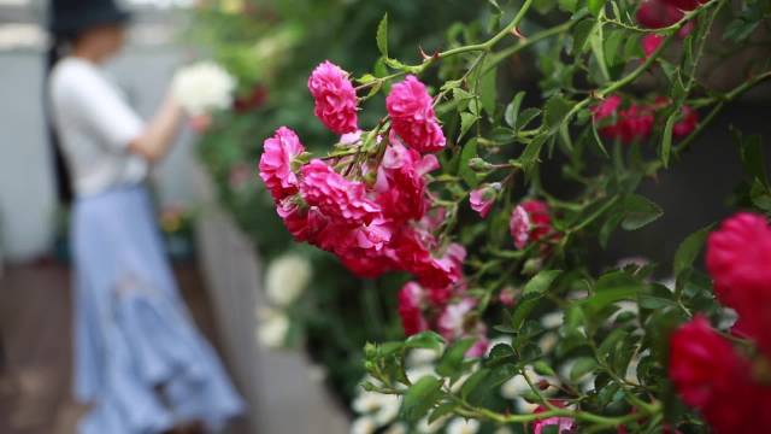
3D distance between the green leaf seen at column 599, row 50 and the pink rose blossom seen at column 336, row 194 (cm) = 18.1
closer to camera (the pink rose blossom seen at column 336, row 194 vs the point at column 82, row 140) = pink rose blossom seen at column 336, row 194
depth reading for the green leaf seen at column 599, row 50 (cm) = 64.6
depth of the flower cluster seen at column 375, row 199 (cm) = 58.4
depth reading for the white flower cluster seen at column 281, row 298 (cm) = 161.9
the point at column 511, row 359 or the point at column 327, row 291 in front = point at column 511, row 359
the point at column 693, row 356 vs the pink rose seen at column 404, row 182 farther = pink rose seen at column 404, row 182
